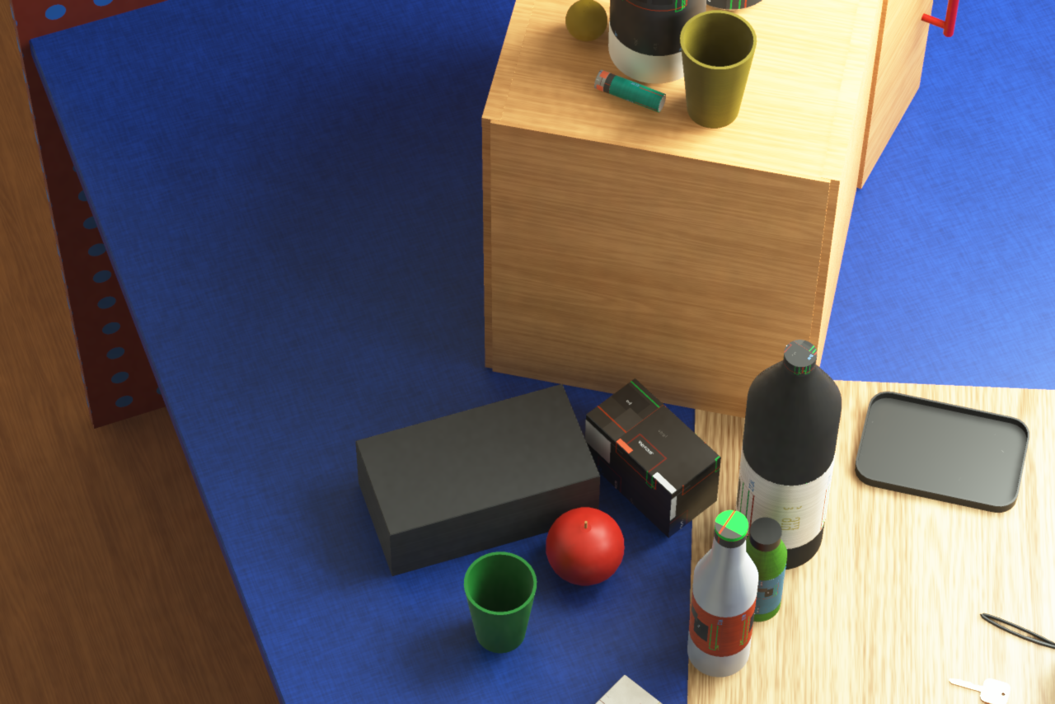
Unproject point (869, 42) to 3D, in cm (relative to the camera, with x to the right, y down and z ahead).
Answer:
(31.8, -28.8, 307.7)

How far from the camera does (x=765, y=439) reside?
305.1 centimetres

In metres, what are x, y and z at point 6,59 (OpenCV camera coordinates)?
(-0.723, -0.405, 4.584)

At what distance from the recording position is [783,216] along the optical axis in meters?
3.041

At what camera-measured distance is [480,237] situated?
3455 millimetres

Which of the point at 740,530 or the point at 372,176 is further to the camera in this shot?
the point at 372,176

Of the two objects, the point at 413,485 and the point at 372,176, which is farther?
the point at 372,176

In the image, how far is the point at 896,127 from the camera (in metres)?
3.540

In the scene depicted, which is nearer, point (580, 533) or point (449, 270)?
point (580, 533)

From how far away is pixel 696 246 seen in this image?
310.9 centimetres

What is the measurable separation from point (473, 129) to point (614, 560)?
0.584 metres

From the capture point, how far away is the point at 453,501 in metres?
3.180

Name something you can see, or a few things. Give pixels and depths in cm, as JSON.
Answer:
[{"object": "bottle", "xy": [723, 601], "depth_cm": 304.4}, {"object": "ball", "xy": [586, 20], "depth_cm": 304.7}]

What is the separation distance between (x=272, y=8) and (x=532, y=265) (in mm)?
600

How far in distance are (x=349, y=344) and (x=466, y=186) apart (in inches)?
9.23

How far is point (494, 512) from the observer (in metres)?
3.187

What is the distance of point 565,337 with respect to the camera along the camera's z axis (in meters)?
3.280

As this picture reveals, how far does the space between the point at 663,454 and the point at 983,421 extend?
34.9cm
